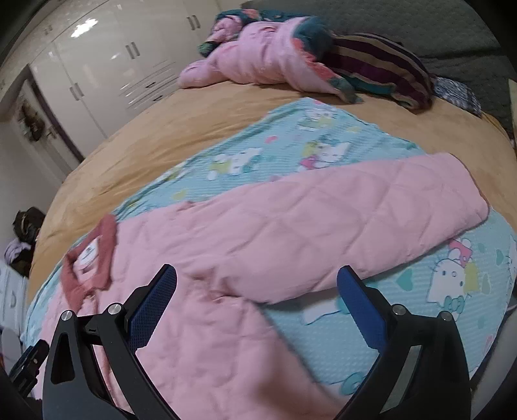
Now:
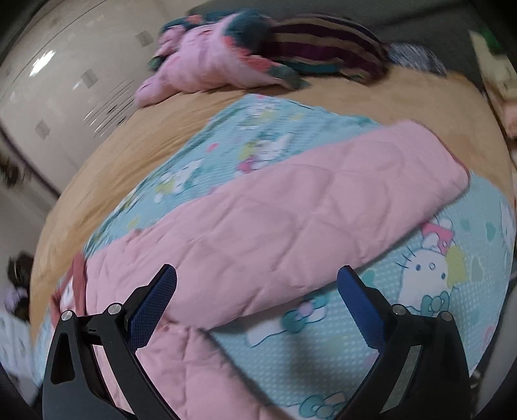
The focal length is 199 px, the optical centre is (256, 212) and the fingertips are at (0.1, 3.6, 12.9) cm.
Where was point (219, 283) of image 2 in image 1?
[298, 259]
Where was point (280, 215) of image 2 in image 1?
[348, 210]
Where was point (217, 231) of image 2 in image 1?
[293, 214]
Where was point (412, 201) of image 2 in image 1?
[446, 219]
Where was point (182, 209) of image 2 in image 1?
[248, 189]
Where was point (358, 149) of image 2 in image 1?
[407, 169]
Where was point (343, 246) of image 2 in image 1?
[396, 244]
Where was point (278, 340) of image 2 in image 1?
[331, 319]
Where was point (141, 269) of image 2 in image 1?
[199, 240]
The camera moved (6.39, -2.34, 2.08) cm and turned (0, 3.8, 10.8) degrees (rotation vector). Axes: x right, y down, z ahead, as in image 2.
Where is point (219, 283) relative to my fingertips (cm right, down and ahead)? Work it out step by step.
Match in image 1: (298, 259)
Lens distortion: small
Without the rotation = (298, 259) rotated by (0, -3.8, -10.8) degrees = (292, 251)
Parallax in x = 292 - 219 = 73 px
Pixels from centre = 292 - 256 = 36 px
Depth = (focal length * move right - pixels from centre * move ahead) / parallax = (199 * 6.39 - 36 * 2.08) / 73 = (1271.61 - 74.88) / 73 = 1196.73 / 73 = 16.4 cm
Right of the camera ~ -3.3 cm
Down from the camera ~ 6.2 cm
Offset = (right, down, depth) - fingertips = (-3.3, 6.2, 16.4) - (0.1, 3.6, 12.9) = (-3.4, 2.6, 3.5) cm
Between the fingers? no
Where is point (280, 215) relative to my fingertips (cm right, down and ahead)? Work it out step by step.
Match in image 1: (348, 210)
Lens distortion: too large to triangulate
Depth by eye ~ 18.8 cm
Right of the camera = (x - centre x) * depth / focal length = (280 - 256) * 18.8 / 199 = 2.3 cm
Down from the camera = (y - centre y) * depth / focal length = (215 - 212) * 18.8 / 199 = 0.3 cm
Offset = (right, down, depth) - fingertips = (2.3, 0.3, 18.8) - (0.1, 3.6, 12.9) = (2.2, -3.3, 5.9) cm
Between the fingers? no
